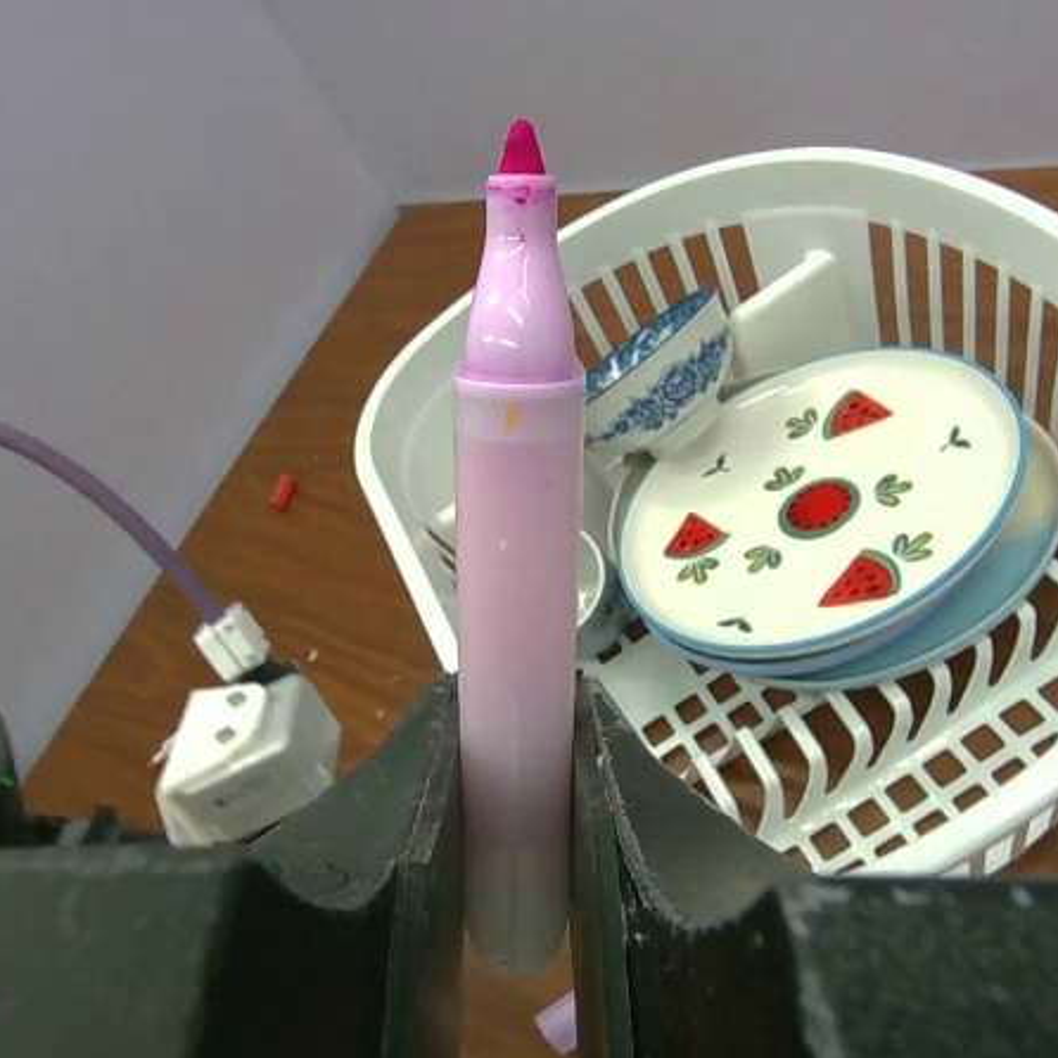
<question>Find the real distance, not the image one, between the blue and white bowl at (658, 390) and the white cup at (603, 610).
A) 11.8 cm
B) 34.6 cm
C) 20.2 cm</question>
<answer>A</answer>
